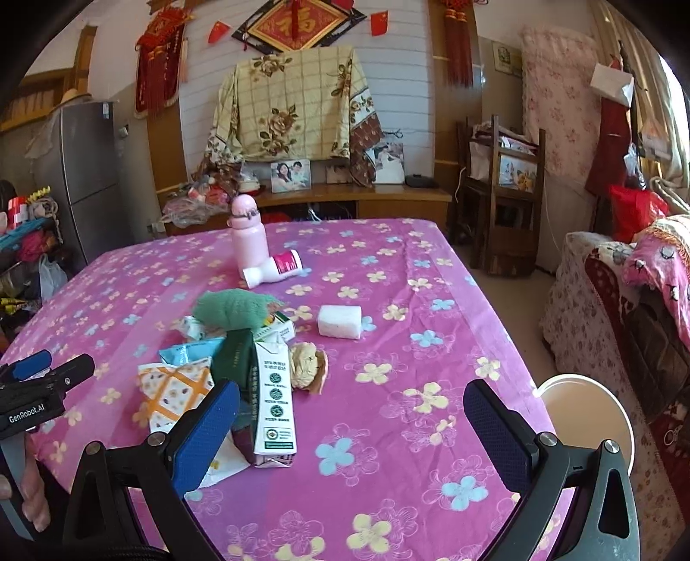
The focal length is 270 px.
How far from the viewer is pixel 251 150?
1419 millimetres

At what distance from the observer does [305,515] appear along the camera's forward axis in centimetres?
17.6

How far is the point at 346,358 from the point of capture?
33.5 centimetres

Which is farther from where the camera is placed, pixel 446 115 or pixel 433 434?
pixel 446 115

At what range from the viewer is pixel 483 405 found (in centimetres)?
9.0

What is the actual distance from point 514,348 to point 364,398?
0.230m

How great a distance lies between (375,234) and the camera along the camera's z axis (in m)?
0.701

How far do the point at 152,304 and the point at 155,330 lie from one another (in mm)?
112

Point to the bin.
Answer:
(587, 414)

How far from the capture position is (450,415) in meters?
0.254

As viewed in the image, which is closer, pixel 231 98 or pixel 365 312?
pixel 365 312

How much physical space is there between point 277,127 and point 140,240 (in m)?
1.601

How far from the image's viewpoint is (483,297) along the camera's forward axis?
437 millimetres

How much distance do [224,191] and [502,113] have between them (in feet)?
6.331

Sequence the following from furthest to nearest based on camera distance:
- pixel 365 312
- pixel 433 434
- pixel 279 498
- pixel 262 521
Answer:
pixel 365 312 > pixel 433 434 > pixel 279 498 > pixel 262 521

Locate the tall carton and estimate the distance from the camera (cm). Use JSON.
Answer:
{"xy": [274, 397], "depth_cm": 22.0}

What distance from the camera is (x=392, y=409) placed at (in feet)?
0.878

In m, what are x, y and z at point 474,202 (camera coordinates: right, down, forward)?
(0.778, -0.638, 1.416)

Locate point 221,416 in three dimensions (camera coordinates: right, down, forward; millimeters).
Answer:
(-51, 44, 92)
